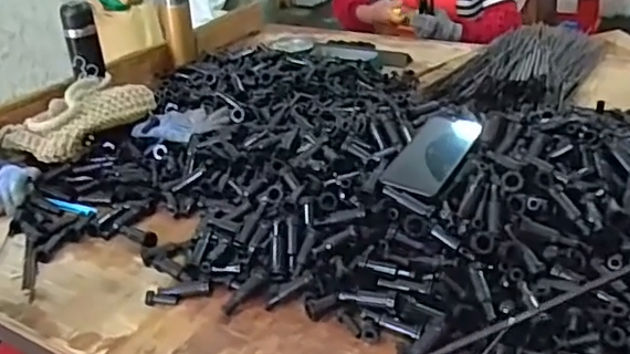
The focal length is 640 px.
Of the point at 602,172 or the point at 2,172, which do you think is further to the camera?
the point at 2,172

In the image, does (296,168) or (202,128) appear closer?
(296,168)

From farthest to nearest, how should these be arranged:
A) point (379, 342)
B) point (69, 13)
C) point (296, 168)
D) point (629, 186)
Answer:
point (69, 13), point (296, 168), point (629, 186), point (379, 342)

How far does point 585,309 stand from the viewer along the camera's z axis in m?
0.63

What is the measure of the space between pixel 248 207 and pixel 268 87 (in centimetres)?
32.4

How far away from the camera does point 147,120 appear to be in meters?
1.09

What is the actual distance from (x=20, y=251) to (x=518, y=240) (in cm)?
64.7

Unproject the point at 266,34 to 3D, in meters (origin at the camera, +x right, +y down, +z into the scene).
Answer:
(-0.126, -0.371, 1.655)

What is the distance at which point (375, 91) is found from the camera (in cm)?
113.2

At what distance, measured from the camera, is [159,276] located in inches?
31.50

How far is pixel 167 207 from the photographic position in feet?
3.06

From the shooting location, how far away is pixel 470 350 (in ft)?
2.11

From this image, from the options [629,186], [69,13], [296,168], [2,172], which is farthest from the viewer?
[69,13]

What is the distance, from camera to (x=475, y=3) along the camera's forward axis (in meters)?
1.69

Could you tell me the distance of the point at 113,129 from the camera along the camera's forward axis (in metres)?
1.06

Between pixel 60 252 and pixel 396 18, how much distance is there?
1079 mm

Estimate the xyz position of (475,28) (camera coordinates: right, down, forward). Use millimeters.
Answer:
(392, -367, 1594)

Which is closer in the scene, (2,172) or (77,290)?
(77,290)

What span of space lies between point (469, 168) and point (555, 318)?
216mm

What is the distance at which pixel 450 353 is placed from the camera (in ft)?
2.13

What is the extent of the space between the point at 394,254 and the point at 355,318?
0.313 ft

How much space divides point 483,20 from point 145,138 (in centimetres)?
99.1

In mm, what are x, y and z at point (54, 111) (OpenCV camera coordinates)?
(-461, -118, 1110)
